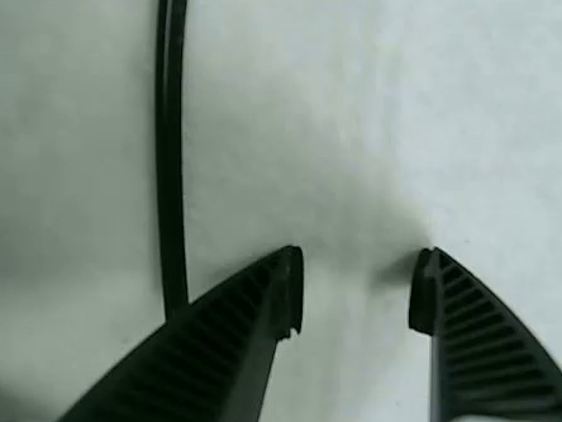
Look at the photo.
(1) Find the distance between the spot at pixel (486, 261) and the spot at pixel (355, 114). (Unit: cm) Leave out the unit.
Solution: 4.5
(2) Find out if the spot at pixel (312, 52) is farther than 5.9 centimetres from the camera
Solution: Yes
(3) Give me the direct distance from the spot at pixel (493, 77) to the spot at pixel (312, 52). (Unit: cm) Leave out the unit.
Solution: 3.6
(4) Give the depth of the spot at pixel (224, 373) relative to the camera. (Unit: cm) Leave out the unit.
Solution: 9.3
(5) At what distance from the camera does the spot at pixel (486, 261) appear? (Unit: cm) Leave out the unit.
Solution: 12.3
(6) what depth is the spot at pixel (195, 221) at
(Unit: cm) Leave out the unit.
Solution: 11.9
